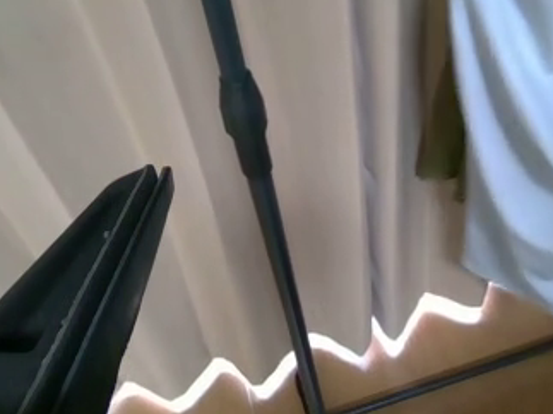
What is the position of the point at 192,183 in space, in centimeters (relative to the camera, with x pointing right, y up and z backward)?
(-11.5, 3.2, -78.8)

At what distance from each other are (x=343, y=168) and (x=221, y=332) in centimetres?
44.2

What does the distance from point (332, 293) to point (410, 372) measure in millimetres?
254

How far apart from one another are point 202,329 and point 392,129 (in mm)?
546

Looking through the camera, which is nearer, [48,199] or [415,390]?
[48,199]

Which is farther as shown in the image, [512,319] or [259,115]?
[512,319]

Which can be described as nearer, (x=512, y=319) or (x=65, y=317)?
(x=65, y=317)

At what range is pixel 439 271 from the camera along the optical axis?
1118 millimetres

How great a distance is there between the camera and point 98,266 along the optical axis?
15.7cm

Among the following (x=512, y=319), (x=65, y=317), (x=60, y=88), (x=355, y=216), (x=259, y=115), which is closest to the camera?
(x=65, y=317)

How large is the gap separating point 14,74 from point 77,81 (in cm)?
6.4

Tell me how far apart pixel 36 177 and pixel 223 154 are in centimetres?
23.4

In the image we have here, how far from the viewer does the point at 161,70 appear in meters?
0.648

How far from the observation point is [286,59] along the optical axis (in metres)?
0.695

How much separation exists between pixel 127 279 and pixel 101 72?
0.556 m

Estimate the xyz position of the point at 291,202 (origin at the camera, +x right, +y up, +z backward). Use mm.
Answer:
(24, 7, -877)

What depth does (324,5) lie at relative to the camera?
2.127 ft

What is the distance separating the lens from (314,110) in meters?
0.756

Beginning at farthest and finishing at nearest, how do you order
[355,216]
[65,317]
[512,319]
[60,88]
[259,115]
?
[512,319] > [355,216] > [60,88] > [259,115] > [65,317]

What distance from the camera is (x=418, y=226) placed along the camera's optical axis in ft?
3.240

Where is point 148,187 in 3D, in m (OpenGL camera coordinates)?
(-0.043, 0.007, -0.193)

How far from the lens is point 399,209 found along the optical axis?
92.2 cm

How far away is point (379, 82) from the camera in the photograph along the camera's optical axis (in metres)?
0.736
